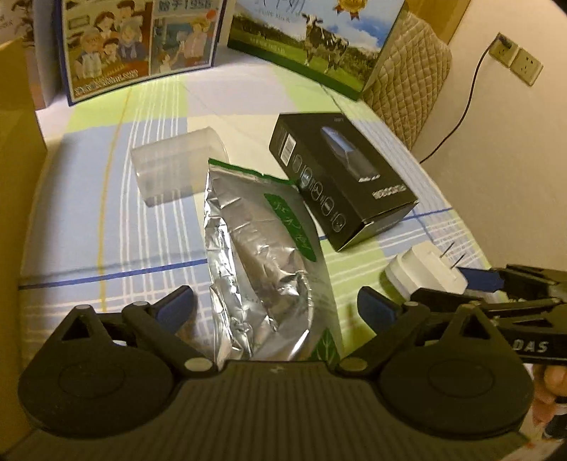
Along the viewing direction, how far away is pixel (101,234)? 16.3 centimetres.
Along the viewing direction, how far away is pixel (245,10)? 35.5 centimetres.
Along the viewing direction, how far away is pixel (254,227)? 14.4 centimetres.
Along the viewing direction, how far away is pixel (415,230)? 24.9 centimetres.
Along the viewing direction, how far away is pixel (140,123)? 24.0 centimetres.
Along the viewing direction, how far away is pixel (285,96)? 34.1 centimetres.
